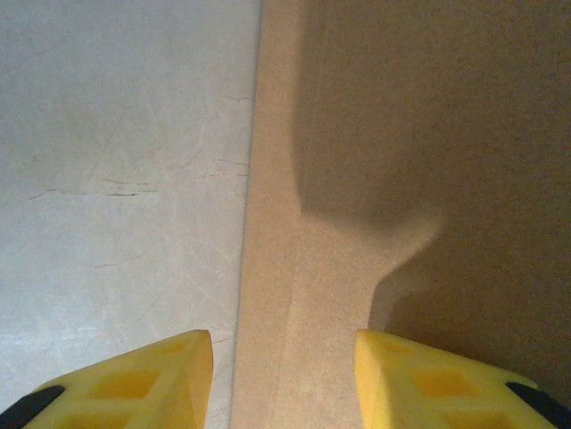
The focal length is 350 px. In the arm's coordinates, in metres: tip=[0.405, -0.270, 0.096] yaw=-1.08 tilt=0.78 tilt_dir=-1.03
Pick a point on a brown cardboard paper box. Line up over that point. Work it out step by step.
Brown cardboard paper box: pixel (409, 216)
Where the gripper would land: (154, 252)
Error right in the picture ≈ 0.031 m
Error up in the picture ≈ 0.033 m
Picture right, in the arm's axes = (cos(yaw), sin(yaw)) = (cos(-1.08), sin(-1.08)) = (0.471, -0.882)
Picture up, in the arm's axes = (-sin(yaw), cos(yaw)) = (0.882, 0.471)
Move = error right * picture right + error up * picture up = 0.031 * (0.471, -0.882) + 0.033 * (0.882, 0.471) = (0.044, -0.012) m
Goal = tip + move = (0.405, -0.270) + (0.044, -0.012) = (0.449, -0.282) m
Distance to move = sqrt(0.044^2 + (-0.012)^2) = 0.046 m
Already lined up (within 0.02 m)? 0.046 >= 0.02, so no
